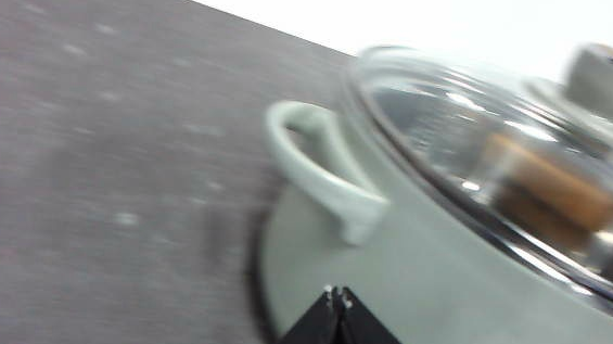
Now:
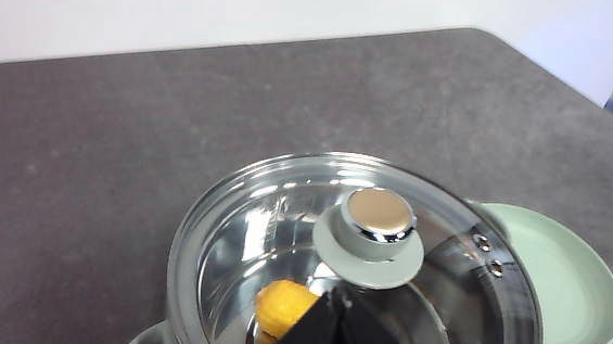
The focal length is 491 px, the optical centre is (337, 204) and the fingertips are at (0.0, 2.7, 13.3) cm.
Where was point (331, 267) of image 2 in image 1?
[561, 109]
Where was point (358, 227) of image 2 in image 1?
[612, 60]
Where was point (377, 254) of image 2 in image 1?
out of view
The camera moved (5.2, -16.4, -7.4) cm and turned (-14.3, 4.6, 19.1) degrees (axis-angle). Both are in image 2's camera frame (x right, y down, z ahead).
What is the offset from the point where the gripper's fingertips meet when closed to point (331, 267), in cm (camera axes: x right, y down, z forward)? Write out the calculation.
Match in image 1: (561, 109)
Lens distortion: small
With the camera's turn undone = (561, 109) rotated by (14.3, -4.6, -19.1) degrees = (469, -89)
Disparity in y = -89 − 267 = -356 px
Pixels from centre = -89 − 204 = -293 px
Depth = (focal length × move down − pixels from centre × move ahead) / disparity = (491 × (-16.4) − (-293) × (-7.4)) / (-356) = (-8052.4 − 2168.2) / (-356) = -10220.6 / (-356) = 28.7 cm
Right of the camera = (x − centre x) × depth / focal length = (331 − 337) × 28.7 / 491 = -0.4 cm
Down from the camera = (y − centre y) × depth / focal length = (267 − 204) × 28.7 / 491 = 3.7 cm
Offset = (right, down, depth) − fingertips = (-0.4, 3.7, 28.7) − (0.0, 2.7, 13.3) = (-0.4, 1.0, 15.4) cm
Between the fingers? no
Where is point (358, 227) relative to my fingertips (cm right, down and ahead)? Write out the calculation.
Match in image 1: (612, 60)
Lens distortion: small
With the camera's turn undone = (612, 60) rotated by (14.3, -4.6, -19.1) degrees = (508, -164)
Disparity in y = -164 − 227 = -391 px
Pixels from centre = -164 − 204 = -368 px
Depth = (focal length × move down − pixels from centre × move ahead) / disparity = (491 × (-16.4) − (-368) × (-7.4)) / (-391) = (-8052.4 − 2723.2) / (-391) = -10775.6 / (-391) = 27.6 cm
Right of the camera = (x − centre x) × depth / focal length = (358 − 337) × 27.6 / 491 = 1.2 cm
Down from the camera = (y − centre y) × depth / focal length = (227 − 204) × 27.6 / 491 = 1.3 cm
Offset = (right, down, depth) − fingertips = (1.2, 1.3, 27.6) − (0.0, 2.7, 13.3) = (1.2, -1.4, 14.3) cm
Between the fingers? no
